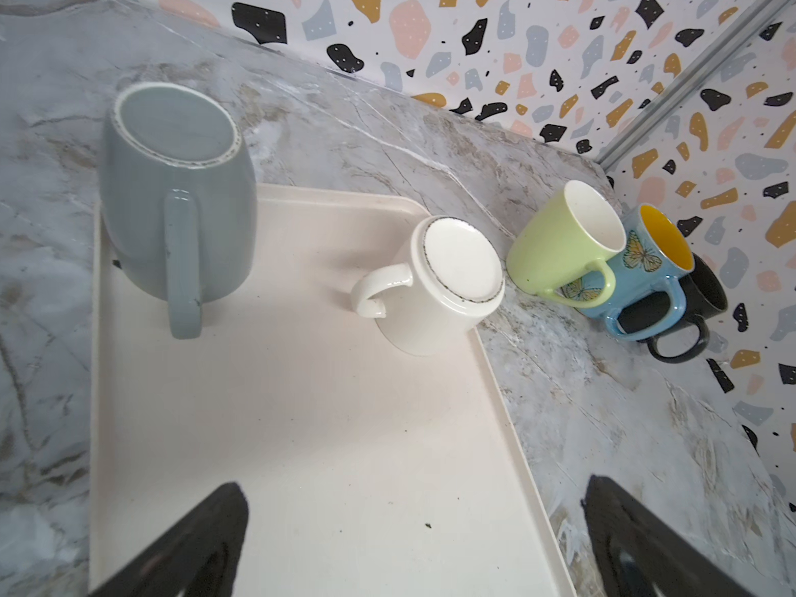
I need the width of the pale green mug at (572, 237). My estimate is 0.097m.
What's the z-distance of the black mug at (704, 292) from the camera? I'd estimate 0.426m.
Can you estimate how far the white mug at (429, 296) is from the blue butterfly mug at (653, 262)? My estimate is 0.263m.
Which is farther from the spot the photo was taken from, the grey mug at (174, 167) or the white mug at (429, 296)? It's the white mug.
